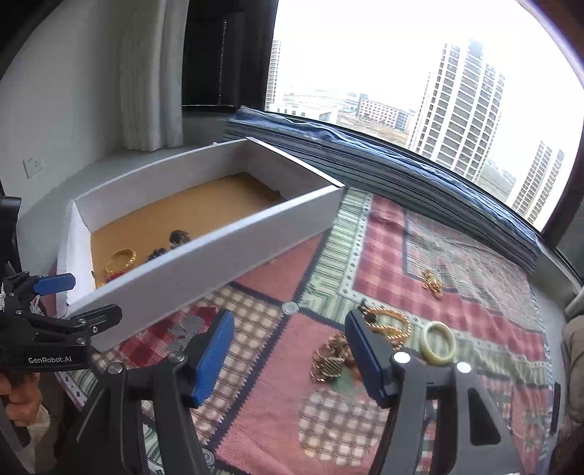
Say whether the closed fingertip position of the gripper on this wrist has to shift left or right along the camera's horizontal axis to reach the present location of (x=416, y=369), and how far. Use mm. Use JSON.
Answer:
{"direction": "right", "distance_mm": 45}

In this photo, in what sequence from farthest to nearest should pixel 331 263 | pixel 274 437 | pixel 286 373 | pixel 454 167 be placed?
pixel 454 167
pixel 331 263
pixel 286 373
pixel 274 437

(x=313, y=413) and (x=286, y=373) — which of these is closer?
(x=313, y=413)

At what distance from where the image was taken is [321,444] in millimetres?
184

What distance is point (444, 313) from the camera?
0.33 m

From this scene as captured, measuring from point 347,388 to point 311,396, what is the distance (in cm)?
4.8

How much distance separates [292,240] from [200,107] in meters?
0.83

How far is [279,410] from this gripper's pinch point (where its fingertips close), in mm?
169

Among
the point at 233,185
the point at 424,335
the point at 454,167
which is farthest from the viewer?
the point at 454,167

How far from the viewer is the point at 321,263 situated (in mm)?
390

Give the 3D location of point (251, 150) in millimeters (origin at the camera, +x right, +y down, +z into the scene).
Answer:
(-96, -264, 536)

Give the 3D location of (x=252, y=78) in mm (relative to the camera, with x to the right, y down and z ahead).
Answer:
(-130, -632, 626)

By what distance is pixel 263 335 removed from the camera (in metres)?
0.28

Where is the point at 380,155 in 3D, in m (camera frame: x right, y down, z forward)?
(0.256, -0.273, 0.550)

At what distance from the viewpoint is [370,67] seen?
1.678 feet

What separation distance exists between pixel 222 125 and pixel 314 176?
491 mm

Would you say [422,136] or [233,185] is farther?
[422,136]

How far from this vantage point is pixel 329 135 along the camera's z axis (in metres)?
0.58

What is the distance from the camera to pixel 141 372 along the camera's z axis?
64 mm

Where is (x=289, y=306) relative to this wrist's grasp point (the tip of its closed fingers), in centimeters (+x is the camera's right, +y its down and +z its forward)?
(0.0, 4.1, 19.2)

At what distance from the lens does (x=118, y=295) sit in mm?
195

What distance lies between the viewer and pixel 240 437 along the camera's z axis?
0.594 feet

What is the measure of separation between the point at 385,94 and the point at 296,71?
1.061 feet

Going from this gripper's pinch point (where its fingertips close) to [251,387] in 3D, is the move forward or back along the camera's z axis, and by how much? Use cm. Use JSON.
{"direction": "forward", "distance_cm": 10.1}

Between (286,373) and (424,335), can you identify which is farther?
(424,335)

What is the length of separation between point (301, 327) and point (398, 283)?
0.21 metres

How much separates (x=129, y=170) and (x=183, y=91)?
0.51 meters
